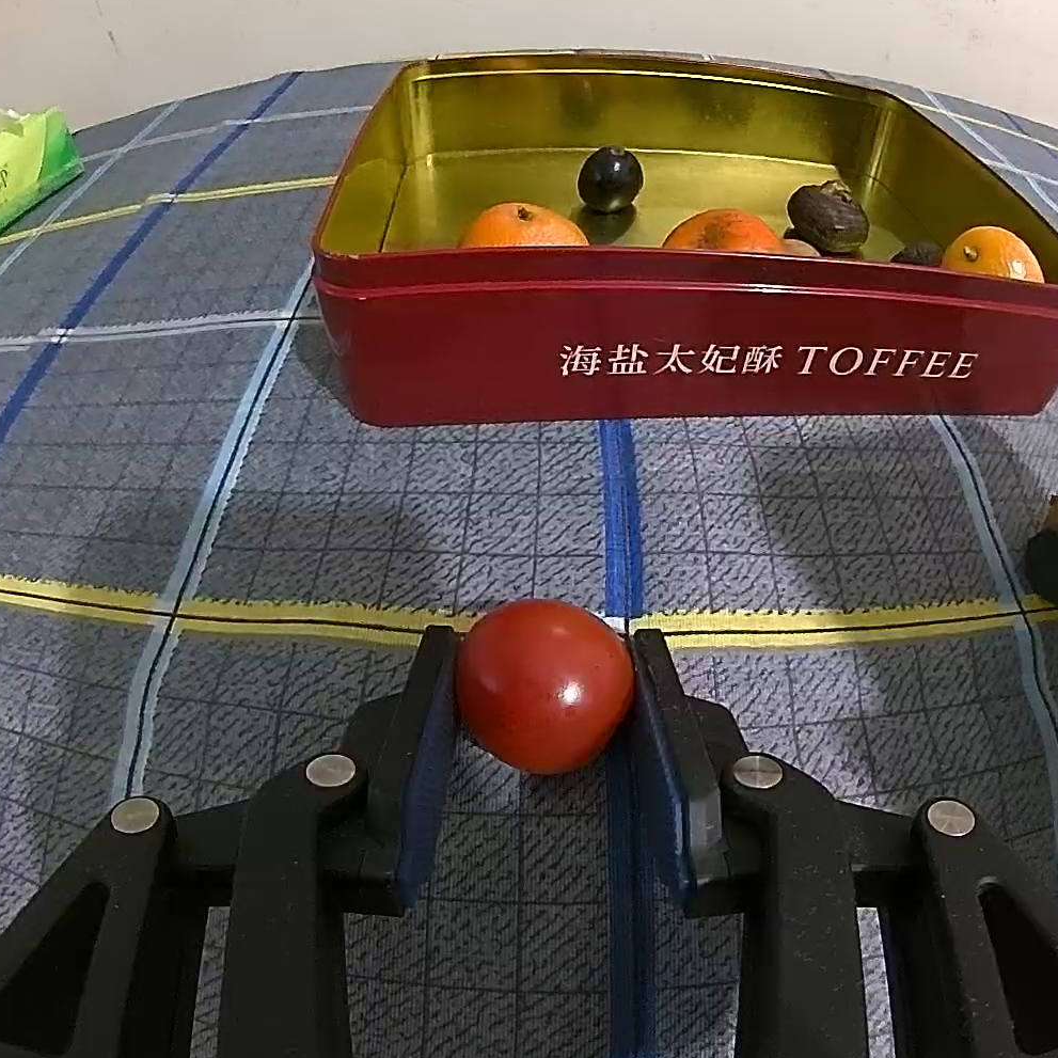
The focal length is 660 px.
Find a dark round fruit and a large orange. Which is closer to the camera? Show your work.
Dark round fruit: at (611, 179), depth ≈ 23.2 cm
Large orange: at (510, 223), depth ≈ 17.6 cm
Depths: 17.6 < 23.2
Closer: large orange
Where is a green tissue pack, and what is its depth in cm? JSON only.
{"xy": [17, 160], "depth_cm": 27.4}
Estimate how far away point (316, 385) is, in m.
0.18
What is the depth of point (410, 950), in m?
0.09
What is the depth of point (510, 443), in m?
0.17
